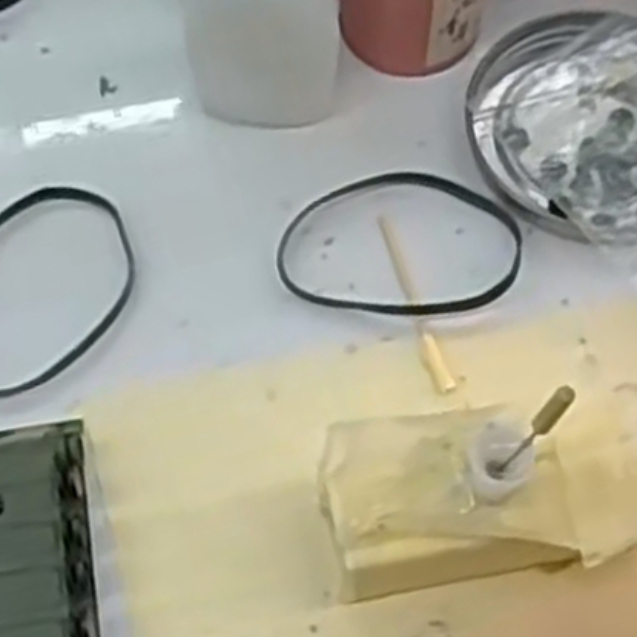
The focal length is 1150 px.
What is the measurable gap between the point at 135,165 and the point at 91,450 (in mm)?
90

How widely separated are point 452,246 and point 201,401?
8.6 cm

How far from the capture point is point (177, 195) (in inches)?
13.55

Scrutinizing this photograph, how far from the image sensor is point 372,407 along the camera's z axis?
0.316 metres

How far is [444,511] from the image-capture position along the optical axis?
269mm

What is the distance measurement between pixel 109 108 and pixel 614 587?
0.681 feet

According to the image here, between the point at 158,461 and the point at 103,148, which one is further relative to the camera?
the point at 103,148

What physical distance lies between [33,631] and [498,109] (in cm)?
20.4

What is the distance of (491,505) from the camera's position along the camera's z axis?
0.888ft

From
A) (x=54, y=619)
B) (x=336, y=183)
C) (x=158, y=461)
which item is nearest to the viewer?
(x=54, y=619)

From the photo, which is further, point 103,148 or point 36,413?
point 103,148

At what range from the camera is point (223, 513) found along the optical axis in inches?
11.93

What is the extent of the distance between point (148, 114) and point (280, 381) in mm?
100

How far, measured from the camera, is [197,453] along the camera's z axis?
1.020 feet

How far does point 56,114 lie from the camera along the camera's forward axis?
36.3 centimetres

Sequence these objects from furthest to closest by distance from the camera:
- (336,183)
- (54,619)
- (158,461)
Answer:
(336,183)
(158,461)
(54,619)

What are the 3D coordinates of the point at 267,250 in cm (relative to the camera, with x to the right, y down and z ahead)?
(-1.4, -1.9, 33.7)

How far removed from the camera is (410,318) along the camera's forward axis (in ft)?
1.078

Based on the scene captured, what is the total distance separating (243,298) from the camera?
331mm

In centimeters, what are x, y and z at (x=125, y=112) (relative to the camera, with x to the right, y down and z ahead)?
(-5.9, -6.3, 36.3)

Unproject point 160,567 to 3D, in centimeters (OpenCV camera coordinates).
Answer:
(-4.1, 6.4, 29.7)

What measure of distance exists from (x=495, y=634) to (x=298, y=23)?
17.3 centimetres

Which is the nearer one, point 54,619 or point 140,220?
point 54,619
